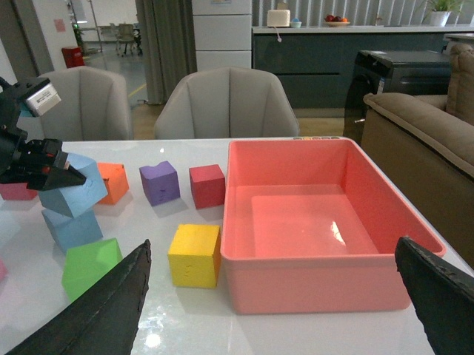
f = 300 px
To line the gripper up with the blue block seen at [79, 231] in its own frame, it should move 25.5 cm to the left and 22.7 cm down.
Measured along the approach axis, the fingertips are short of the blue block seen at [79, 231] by 28.0 cm.
